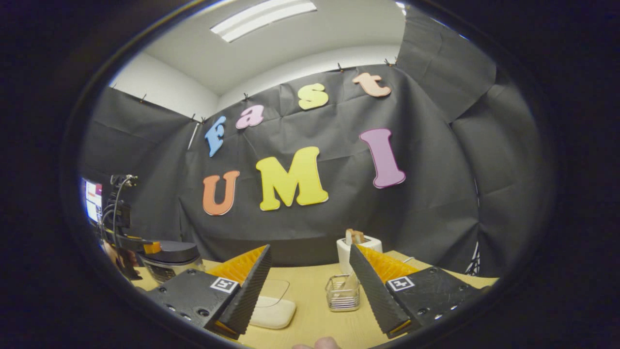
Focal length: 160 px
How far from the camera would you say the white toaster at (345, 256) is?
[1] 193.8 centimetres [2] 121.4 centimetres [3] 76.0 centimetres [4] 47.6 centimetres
[4] 47.6 centimetres
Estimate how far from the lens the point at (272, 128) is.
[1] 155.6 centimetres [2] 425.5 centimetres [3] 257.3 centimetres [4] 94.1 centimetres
[4] 94.1 centimetres
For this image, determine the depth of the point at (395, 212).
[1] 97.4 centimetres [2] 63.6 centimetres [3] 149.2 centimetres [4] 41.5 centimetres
[2] 63.6 centimetres
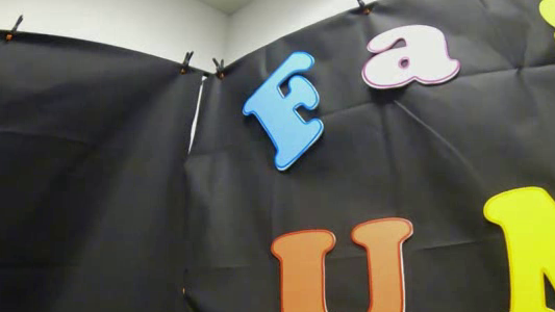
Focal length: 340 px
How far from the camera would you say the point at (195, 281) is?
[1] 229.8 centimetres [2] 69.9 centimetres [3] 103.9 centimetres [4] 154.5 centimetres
[2] 69.9 centimetres
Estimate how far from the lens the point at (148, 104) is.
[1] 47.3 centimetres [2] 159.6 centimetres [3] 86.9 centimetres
[3] 86.9 centimetres
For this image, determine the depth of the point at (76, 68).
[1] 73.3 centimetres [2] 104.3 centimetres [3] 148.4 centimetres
[1] 73.3 centimetres
